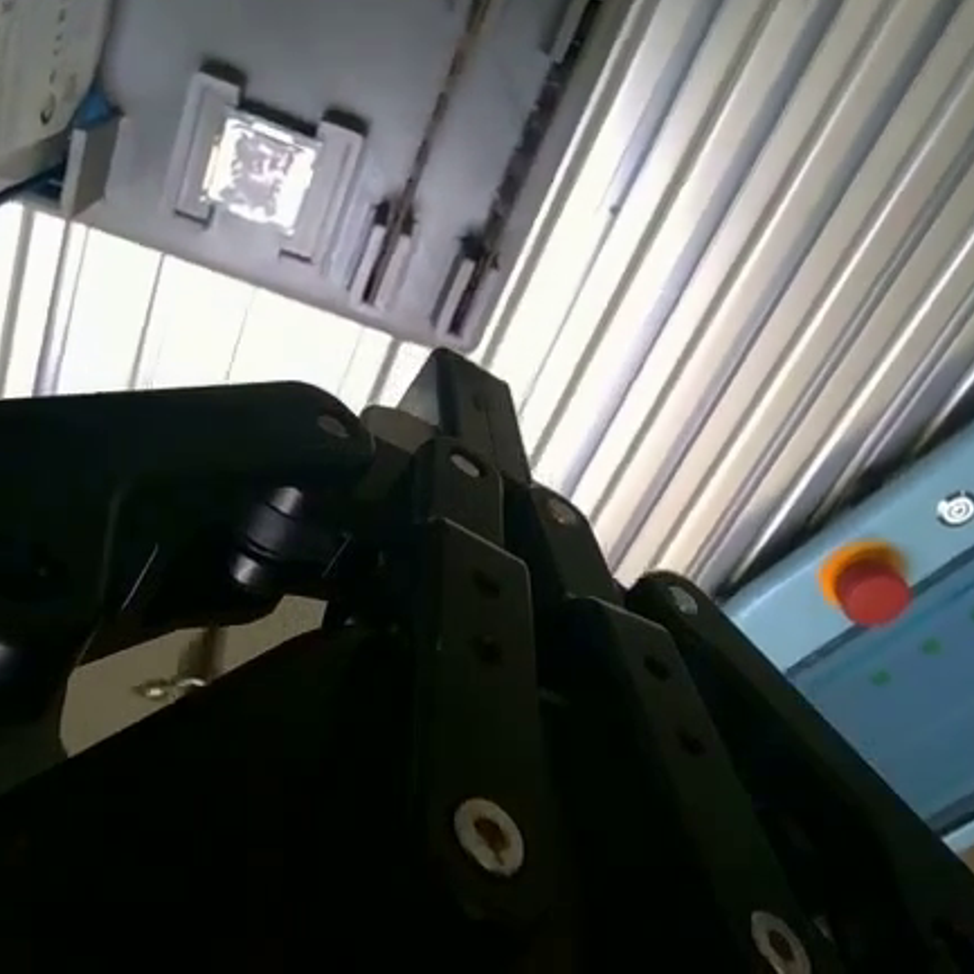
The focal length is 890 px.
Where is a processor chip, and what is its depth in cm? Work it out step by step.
Position in the image: (264, 163)
Edge pixels: (212, 154), (307, 188)
Apparent size = sqrt((307 - 212)**2 + (188 - 154)**2) = 101 px
Actual size ~ 3.7 cm
Depth = focal length * actual size / apparent size = 890 * 3.7 / 101 = 32.6 cm
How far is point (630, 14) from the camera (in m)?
0.320
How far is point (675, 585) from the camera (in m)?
0.118
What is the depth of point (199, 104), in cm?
31.8
